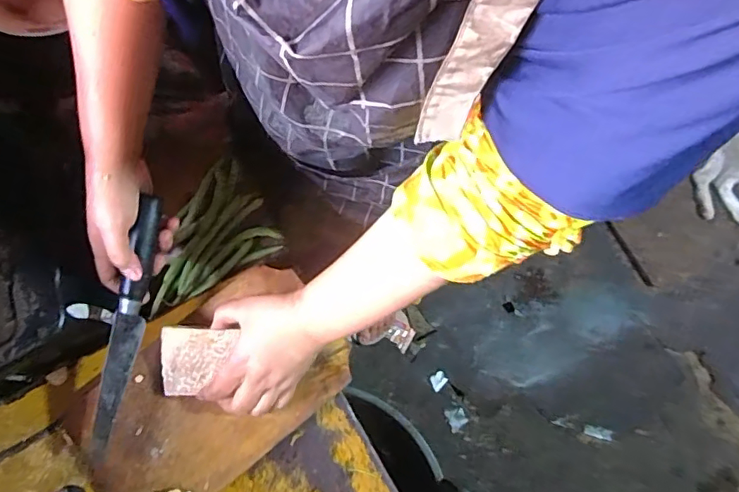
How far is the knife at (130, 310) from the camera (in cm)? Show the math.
Opposite edges: (152, 194), (99, 460)
Actual size across the view ≈ 25.0 cm
Size in the image = sqrt((152 - 99)^2 + (460 - 194)^2) = 271 px
Focal length ≈ 530 px
Depth = focal length * actual size / size in the image = 530 * 25.0 / 271 = 48.9 cm
